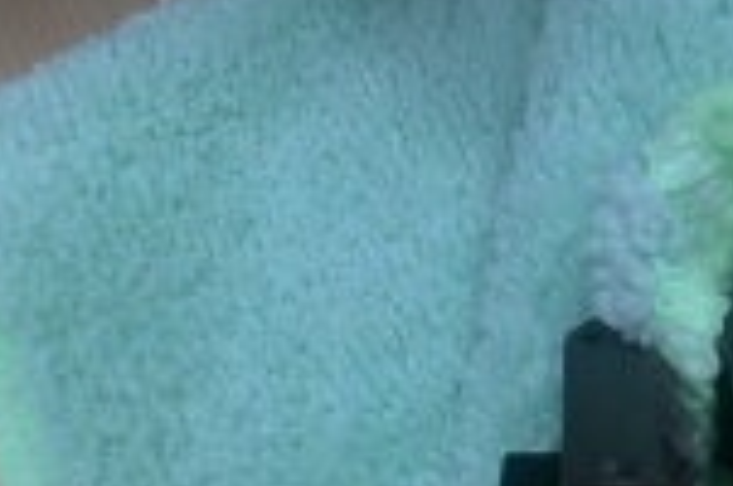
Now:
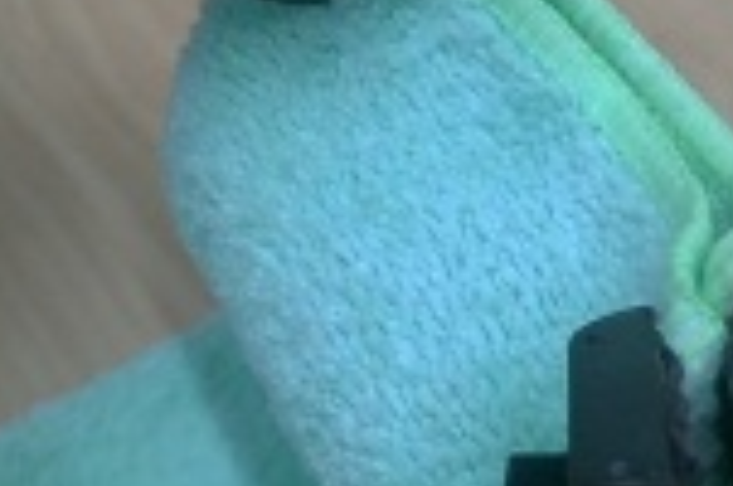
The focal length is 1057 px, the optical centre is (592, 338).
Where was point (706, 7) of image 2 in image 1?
out of view
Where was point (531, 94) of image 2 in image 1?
out of view
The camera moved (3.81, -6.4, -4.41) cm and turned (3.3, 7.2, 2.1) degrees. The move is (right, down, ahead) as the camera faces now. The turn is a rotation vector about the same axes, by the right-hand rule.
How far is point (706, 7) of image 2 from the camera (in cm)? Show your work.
In image 1: out of view, so can't triangulate
Estimated depth ≈ 26.9 cm
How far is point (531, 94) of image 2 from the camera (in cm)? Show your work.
In image 1: out of view, so can't triangulate
Estimated depth ≈ 12.4 cm
